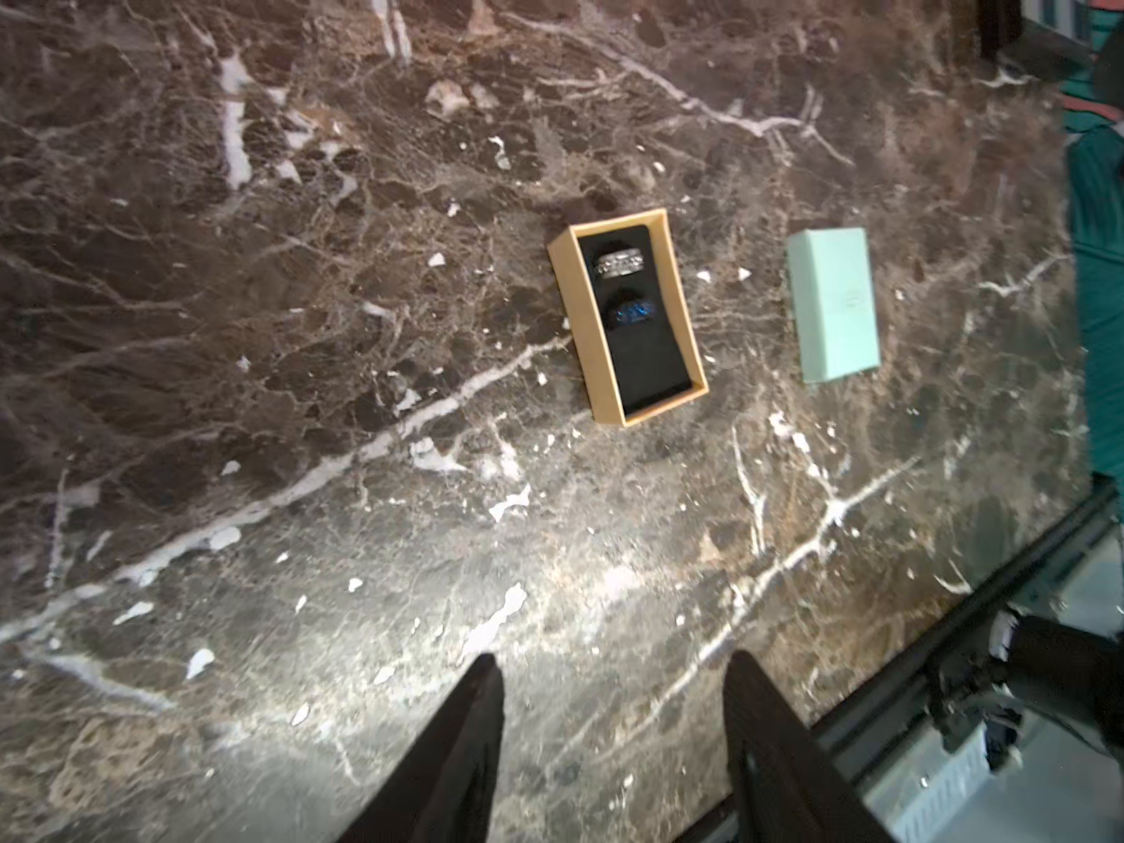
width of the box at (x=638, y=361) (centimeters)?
About 5 centimeters.
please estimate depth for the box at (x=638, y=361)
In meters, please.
It's about 0.21 meters away.
